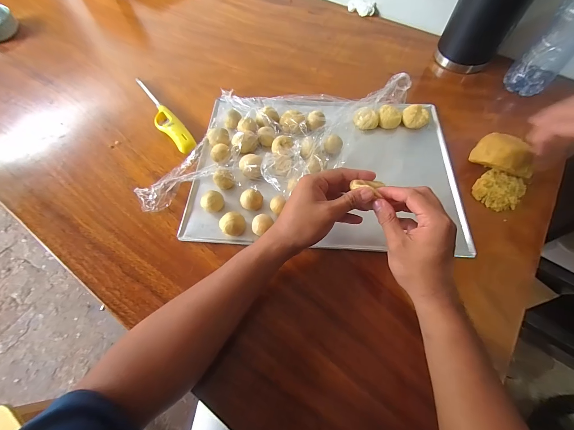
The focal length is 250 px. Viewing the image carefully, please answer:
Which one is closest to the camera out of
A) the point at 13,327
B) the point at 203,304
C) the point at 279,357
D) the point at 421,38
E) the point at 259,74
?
the point at 203,304

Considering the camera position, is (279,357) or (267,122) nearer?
(279,357)

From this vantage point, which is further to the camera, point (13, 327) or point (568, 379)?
point (13, 327)

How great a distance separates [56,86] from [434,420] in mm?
916

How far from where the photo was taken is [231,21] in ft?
2.301

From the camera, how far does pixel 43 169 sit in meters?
0.462

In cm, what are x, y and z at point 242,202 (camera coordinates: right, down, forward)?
(-7.1, -2.0, 41.0)

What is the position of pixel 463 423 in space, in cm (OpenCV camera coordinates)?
(17.2, 20.3, 24.6)

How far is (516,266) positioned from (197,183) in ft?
1.685

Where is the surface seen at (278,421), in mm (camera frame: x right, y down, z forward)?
(-9, 240, 294)

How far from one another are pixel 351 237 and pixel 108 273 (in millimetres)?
378

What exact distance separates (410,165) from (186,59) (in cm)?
59.7

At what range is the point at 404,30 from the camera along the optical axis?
2.225 ft

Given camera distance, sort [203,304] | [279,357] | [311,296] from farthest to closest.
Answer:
[311,296] > [279,357] > [203,304]

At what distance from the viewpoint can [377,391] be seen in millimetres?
303

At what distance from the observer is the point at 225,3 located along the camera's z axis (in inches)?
30.24

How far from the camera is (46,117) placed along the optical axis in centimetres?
52.6

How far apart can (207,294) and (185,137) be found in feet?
1.047

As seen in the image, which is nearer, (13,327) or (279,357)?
(279,357)

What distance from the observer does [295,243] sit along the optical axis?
30.2 cm

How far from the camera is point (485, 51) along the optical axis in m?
0.544

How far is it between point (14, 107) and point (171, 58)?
356 mm

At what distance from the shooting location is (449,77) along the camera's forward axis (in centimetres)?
60.5
